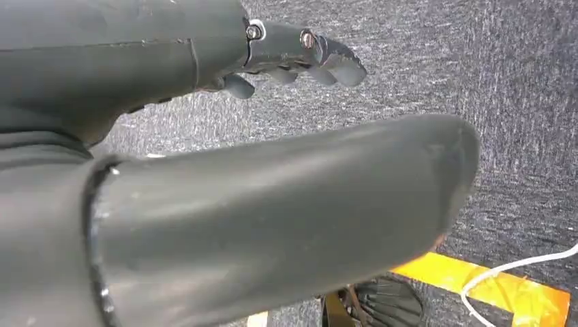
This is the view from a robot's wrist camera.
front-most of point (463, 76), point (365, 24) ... Point (463, 76).
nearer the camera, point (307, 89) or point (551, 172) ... Point (551, 172).
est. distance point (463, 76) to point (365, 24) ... 7.4 inches.
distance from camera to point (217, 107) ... 27.6 inches.
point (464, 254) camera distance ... 17.1 inches.
